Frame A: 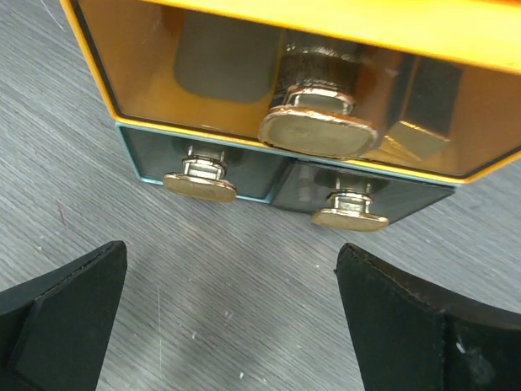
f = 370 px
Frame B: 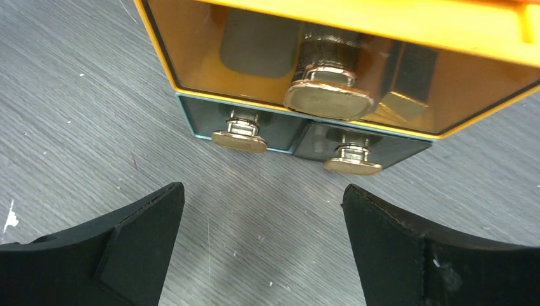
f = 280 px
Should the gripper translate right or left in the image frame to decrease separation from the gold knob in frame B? Right
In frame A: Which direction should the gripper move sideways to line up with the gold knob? Right
